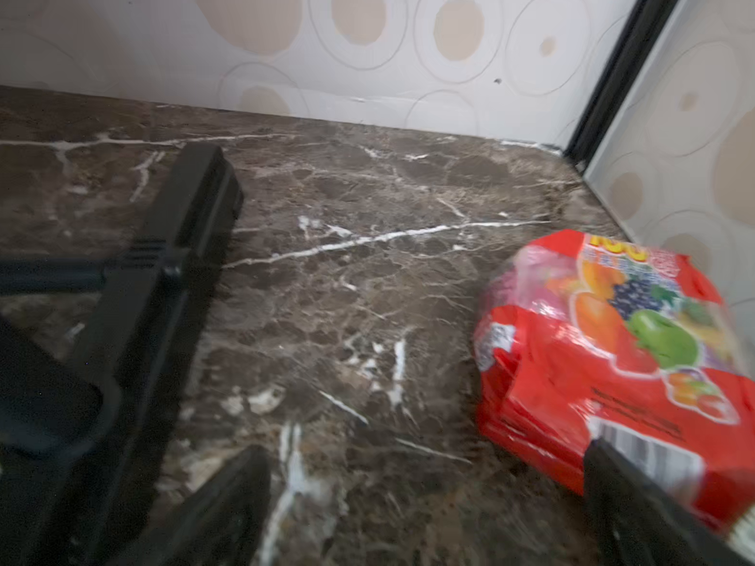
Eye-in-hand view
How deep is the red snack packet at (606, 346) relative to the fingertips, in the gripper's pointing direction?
2.8 inches.
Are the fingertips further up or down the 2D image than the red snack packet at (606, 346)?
Down.
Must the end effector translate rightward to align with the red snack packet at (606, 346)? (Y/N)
Y.
